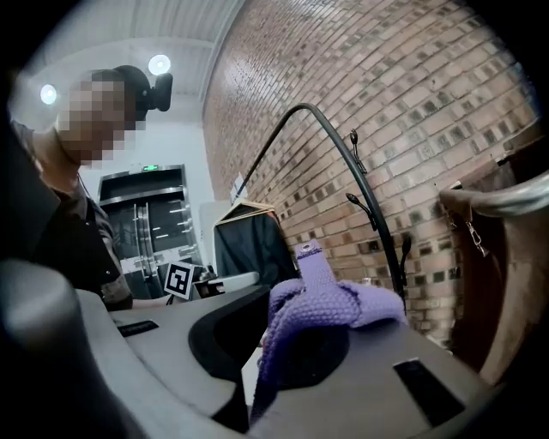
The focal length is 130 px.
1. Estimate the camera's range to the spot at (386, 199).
Somewhere near 39.9 centimetres.
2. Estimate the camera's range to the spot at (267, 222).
Somewhere near 92.6 centimetres.
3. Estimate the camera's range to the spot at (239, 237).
Somewhere near 87.4 centimetres.
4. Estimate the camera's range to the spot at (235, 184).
Somewhere near 152.2 centimetres.
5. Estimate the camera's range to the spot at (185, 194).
Somewhere near 235.1 centimetres.
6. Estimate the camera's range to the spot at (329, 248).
Somewhere near 64.3 centimetres.
